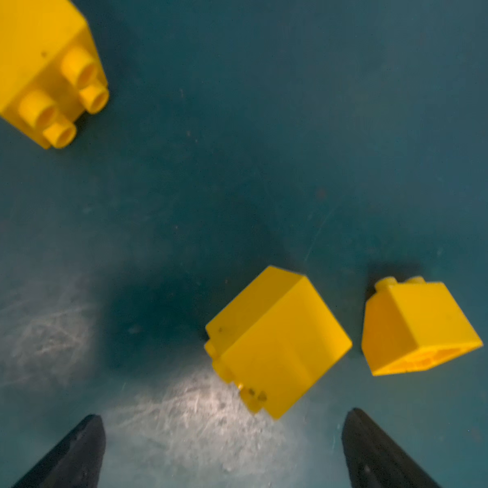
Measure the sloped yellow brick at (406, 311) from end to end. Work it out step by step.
Real size: about 4.3 cm
Edges: (394, 281), (431, 367)
Size in pixels = sqrt((431 - 394)^2 + (367 - 281)^2) = 94 px
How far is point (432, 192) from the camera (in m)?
0.134
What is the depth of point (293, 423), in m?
0.133
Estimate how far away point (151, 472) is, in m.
0.121
